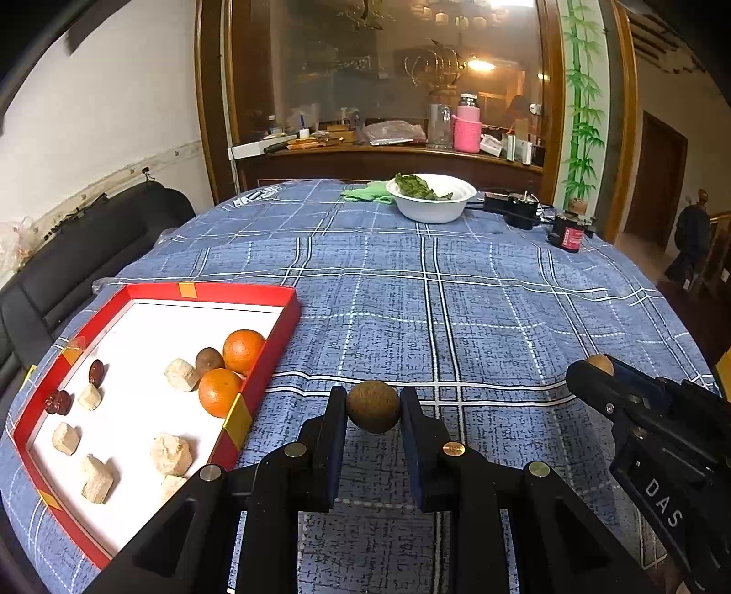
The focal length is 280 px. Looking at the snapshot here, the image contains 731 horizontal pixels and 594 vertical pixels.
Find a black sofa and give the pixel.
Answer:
[91, 246]

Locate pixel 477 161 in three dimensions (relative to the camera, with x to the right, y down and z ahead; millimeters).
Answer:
(310, -460, 655)

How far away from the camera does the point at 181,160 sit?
1.104 m

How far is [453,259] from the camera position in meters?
0.325

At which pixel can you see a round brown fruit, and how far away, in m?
(373, 413), 0.105 m

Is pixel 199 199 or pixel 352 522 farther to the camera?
pixel 199 199

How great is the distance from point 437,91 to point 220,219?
2.643 ft

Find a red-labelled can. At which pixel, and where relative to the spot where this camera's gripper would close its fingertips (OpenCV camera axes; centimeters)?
(567, 236), offset (32.2, -17.6, 22.2)

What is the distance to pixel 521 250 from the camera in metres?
0.312

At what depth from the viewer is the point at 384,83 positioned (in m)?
0.731

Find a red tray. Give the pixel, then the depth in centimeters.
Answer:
(285, 322), 21.9 centimeters

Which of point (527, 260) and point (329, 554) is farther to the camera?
point (527, 260)

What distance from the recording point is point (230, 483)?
0.218 feet

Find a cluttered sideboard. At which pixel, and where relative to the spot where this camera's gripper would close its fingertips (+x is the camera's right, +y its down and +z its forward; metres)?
(388, 156), offset (0.064, -0.538, 0.602)

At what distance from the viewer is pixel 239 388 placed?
6.34 inches

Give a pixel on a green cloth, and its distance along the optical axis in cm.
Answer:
(368,193), 52.2 cm

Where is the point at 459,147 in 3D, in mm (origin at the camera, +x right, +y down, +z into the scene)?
(268, -511, 666)

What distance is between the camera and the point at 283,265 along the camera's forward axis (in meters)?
0.330

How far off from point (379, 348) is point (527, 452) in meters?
0.132

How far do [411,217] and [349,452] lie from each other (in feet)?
1.232

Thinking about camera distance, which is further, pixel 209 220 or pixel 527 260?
pixel 209 220

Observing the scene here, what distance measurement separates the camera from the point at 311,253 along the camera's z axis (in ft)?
1.128

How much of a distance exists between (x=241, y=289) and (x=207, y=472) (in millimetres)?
213
